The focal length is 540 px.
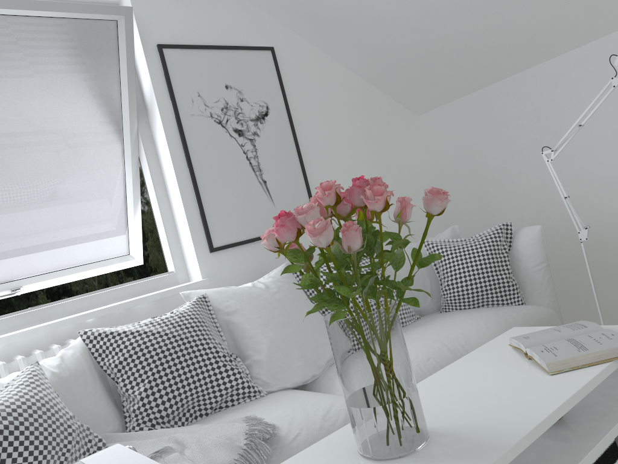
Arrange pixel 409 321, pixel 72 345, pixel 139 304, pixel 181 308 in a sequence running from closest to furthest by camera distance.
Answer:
pixel 72 345 → pixel 181 308 → pixel 139 304 → pixel 409 321

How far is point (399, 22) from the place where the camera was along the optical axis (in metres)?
3.00

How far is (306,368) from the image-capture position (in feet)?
7.07

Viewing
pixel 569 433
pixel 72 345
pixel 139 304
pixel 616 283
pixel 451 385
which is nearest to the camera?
pixel 569 433

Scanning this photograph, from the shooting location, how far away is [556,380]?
130 cm

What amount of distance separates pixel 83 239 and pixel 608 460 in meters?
2.48

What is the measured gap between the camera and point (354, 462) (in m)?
1.14

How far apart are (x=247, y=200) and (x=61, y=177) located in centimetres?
91

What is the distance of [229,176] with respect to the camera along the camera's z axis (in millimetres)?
2802

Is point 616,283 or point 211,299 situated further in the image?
point 616,283

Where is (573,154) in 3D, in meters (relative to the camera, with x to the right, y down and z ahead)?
(1.51, -0.44, 3.06)

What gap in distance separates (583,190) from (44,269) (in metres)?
2.94

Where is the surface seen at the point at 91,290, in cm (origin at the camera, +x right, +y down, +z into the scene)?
(-264, 71, 649)

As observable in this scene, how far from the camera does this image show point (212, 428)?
1.65 meters

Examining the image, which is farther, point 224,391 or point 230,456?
point 224,391

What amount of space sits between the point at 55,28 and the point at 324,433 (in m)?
2.01

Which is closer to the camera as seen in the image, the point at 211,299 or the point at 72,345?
the point at 72,345

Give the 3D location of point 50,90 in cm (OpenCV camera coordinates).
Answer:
(-116, -63, 241)

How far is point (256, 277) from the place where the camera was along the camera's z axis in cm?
281

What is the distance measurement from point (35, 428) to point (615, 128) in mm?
2975

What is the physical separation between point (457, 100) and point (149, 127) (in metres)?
2.01

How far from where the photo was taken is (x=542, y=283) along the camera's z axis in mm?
2590

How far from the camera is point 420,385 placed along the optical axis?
152 cm
